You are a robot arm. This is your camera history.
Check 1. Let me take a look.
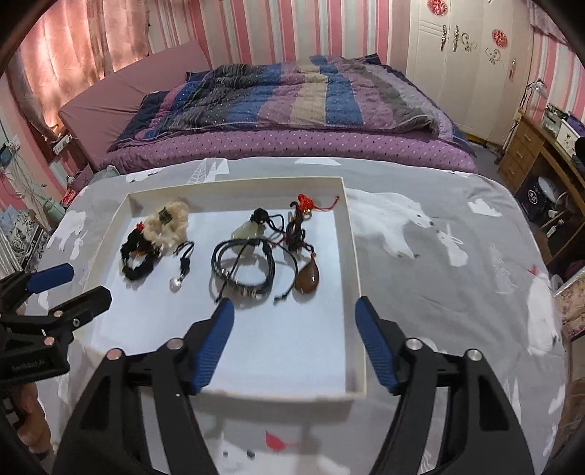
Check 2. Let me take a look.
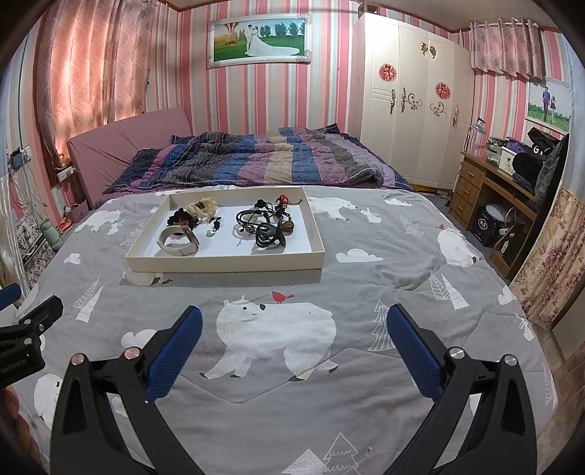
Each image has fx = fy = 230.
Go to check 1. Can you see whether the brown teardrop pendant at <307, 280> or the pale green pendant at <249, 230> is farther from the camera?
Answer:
pale green pendant
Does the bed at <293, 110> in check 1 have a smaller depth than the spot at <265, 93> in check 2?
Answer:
yes
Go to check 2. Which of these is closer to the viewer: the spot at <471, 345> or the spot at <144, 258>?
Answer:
spot at <471, 345>
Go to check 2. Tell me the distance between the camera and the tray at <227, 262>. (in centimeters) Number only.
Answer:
31.8
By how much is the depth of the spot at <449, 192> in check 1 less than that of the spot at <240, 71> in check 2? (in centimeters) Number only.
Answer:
196.6
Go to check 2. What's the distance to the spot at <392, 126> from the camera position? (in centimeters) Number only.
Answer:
214.8
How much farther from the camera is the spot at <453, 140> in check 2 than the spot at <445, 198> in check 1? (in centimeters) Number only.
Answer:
185.7
